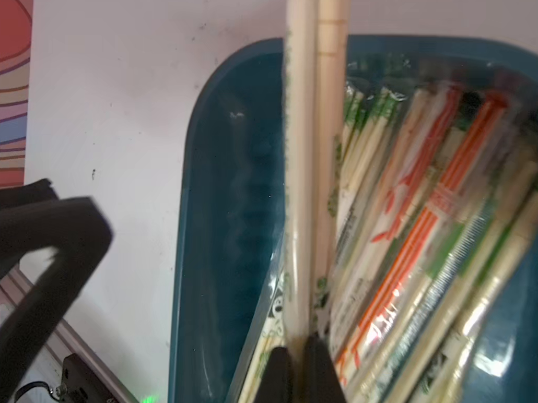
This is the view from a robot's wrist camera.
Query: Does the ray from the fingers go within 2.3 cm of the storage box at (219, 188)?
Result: No.
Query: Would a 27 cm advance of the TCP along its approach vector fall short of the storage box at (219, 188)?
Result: No.
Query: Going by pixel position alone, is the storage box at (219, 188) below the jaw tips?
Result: No.
